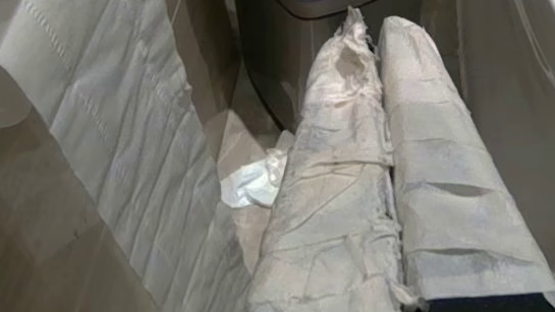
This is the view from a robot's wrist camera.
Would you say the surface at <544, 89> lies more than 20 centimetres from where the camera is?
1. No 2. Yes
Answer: 2
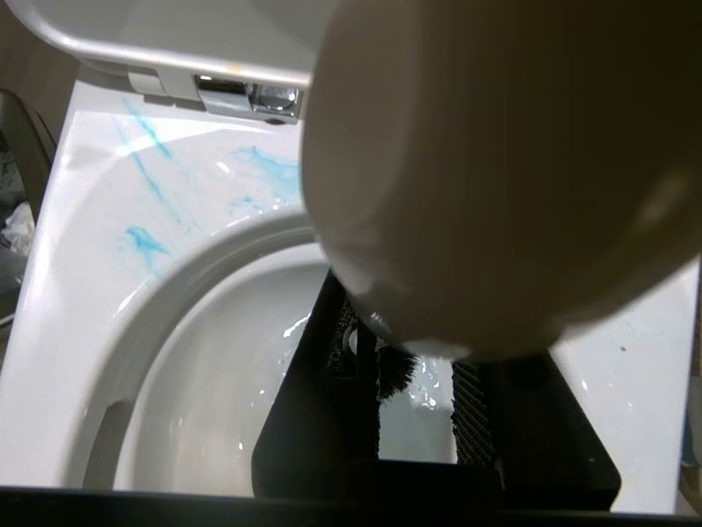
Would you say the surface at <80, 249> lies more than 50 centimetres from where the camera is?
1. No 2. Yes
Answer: 1
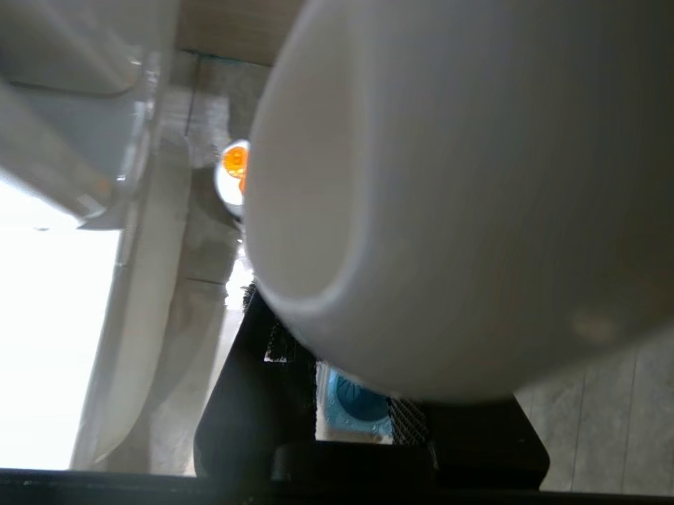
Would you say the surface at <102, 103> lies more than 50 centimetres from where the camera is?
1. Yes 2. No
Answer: 2
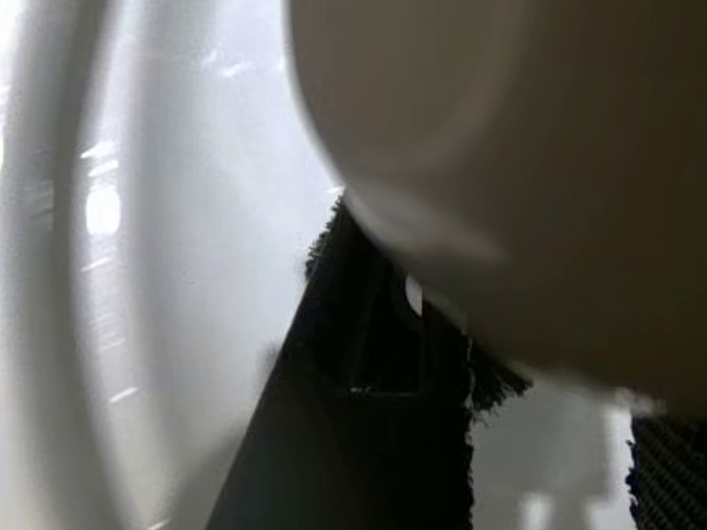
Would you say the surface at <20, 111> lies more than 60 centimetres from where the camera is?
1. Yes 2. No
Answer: 2
